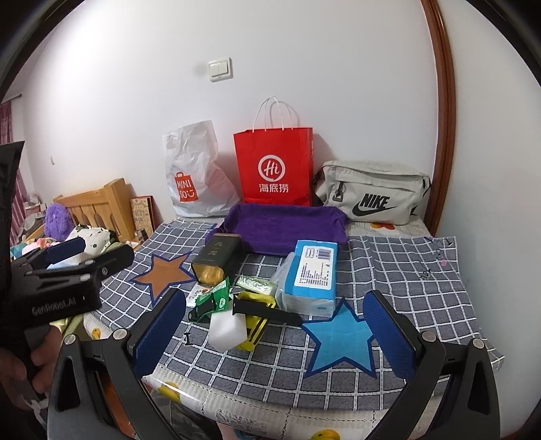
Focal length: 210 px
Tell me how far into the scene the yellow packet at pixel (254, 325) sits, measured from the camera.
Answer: approximately 297 mm
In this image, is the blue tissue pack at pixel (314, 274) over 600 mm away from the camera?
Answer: no
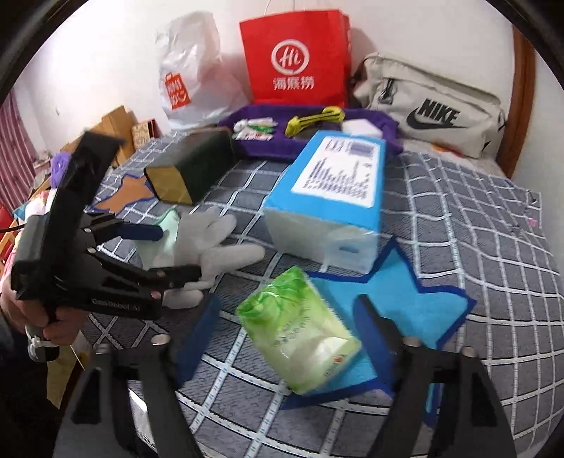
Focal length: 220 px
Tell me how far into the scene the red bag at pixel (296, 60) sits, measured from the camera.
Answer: approximately 343 mm
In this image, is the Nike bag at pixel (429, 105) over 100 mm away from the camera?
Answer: yes
